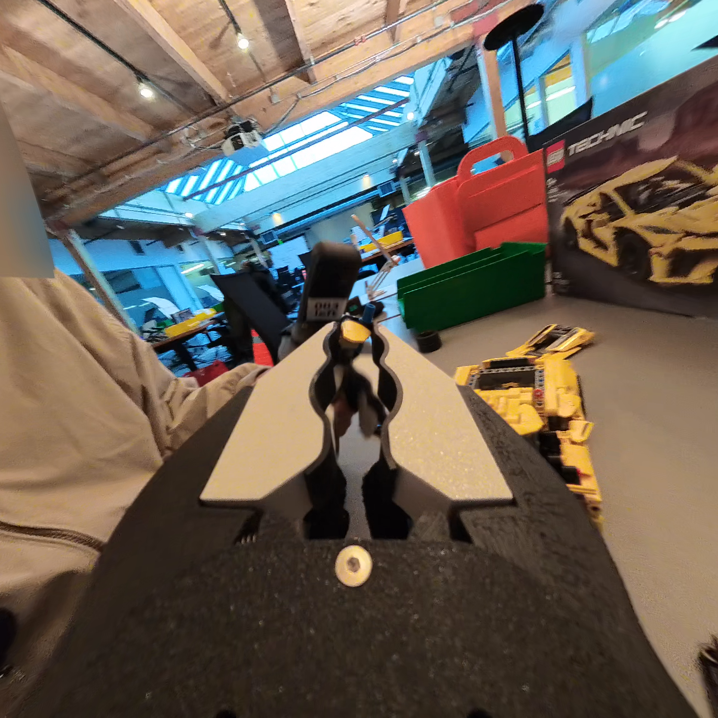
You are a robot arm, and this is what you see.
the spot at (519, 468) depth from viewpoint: 69 mm.
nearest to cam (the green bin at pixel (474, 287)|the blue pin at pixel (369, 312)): The blue pin.
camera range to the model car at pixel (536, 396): 242 mm.
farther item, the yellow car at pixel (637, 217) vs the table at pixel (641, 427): The yellow car.
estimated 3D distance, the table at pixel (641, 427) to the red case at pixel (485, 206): 643 mm.
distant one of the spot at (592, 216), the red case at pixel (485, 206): The red case at pixel (485, 206).
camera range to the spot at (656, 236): 379 mm.
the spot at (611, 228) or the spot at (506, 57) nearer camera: The spot at (611, 228).
